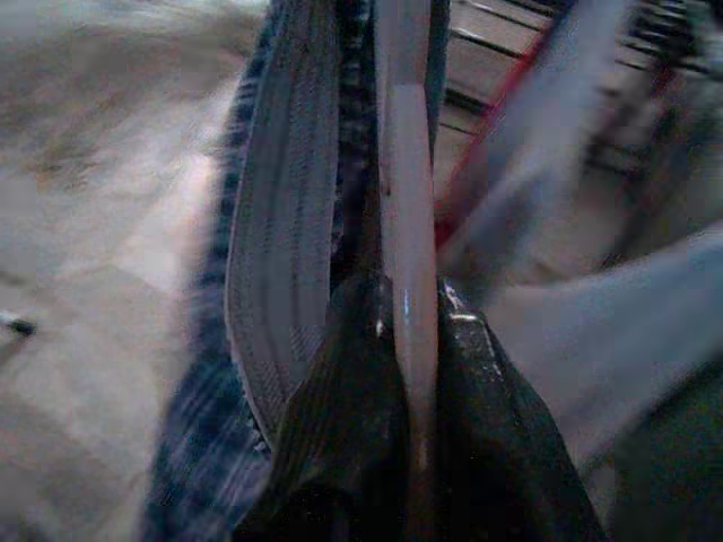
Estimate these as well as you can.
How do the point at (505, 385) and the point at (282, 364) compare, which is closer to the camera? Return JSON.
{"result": "point at (505, 385)"}
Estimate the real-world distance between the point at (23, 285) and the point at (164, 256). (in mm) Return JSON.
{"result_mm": 245}
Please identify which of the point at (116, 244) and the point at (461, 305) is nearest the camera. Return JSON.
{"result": "point at (461, 305)"}
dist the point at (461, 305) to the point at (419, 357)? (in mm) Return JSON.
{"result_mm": 12}
